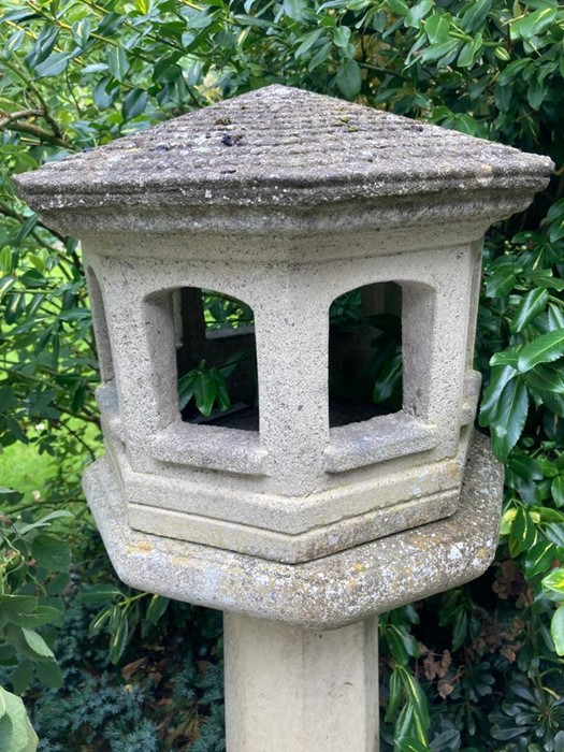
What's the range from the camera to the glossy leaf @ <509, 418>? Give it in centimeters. 93.1 centimetres
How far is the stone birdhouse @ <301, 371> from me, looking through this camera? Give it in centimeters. 88.0 centimetres
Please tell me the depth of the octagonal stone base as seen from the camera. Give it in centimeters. 91.2 centimetres
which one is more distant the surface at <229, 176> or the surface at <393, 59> the surface at <393, 59>
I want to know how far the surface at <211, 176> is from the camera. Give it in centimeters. 78.8 centimetres
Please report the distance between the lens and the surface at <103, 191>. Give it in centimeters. 82.7 centimetres
